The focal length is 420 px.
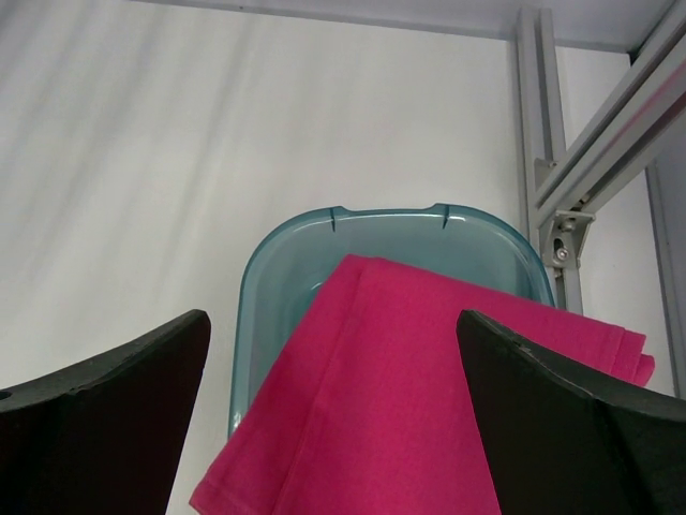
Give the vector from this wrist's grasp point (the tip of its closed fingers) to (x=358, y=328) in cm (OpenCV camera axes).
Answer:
(1.7, 3.7, 20.6)

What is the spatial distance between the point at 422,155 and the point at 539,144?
12.6 cm

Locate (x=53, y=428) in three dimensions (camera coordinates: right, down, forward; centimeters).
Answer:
(-4.8, 2.8, 6.9)

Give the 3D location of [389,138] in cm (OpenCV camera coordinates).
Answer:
(5.6, -14.5, 50.0)

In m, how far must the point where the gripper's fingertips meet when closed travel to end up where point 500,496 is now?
0.073

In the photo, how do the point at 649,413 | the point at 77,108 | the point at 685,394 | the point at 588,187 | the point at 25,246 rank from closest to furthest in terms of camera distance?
the point at 649,413
the point at 588,187
the point at 685,394
the point at 25,246
the point at 77,108

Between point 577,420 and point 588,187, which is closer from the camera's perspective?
point 577,420

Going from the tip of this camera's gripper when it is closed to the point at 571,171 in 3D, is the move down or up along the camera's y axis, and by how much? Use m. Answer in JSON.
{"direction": "up", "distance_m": 0.095}

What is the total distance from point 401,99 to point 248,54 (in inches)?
8.46

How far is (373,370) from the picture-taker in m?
0.336

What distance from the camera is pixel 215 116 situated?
1.692 ft

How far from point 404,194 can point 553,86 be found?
21.9cm

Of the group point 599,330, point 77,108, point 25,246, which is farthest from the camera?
point 77,108

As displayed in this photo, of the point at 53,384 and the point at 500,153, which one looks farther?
the point at 500,153

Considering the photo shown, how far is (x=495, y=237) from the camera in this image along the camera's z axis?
0.360m

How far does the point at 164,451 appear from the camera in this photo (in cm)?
11.1

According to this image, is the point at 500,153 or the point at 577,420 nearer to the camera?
the point at 577,420

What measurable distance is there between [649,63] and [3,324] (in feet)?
1.920

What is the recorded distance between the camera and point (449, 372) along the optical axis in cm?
31.6

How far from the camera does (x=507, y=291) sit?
0.370m

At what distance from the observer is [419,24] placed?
1.900 ft

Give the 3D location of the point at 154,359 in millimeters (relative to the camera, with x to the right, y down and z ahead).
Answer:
(-48, 25, 106)

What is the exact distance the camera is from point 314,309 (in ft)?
1.212

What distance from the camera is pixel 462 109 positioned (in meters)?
0.516

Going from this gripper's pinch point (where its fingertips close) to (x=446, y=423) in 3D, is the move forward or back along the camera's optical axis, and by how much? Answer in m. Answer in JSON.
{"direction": "forward", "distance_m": 0.156}

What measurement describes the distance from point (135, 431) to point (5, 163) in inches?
21.75

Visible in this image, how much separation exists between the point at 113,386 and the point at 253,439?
228mm
